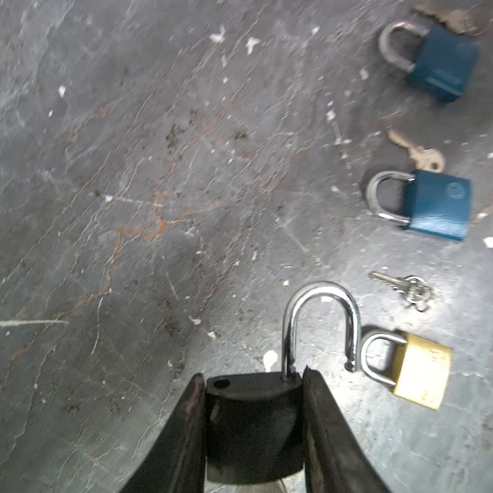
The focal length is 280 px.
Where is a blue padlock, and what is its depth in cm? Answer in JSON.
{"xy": [437, 196], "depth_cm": 16.9}
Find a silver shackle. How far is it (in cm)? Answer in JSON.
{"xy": [289, 347], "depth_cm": 9.6}
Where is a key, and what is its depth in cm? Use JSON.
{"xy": [416, 291], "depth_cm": 17.7}
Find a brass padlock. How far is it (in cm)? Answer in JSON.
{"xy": [416, 380], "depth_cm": 16.2}
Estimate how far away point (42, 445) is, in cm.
16.5
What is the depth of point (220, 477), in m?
0.09
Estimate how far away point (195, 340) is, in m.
0.17
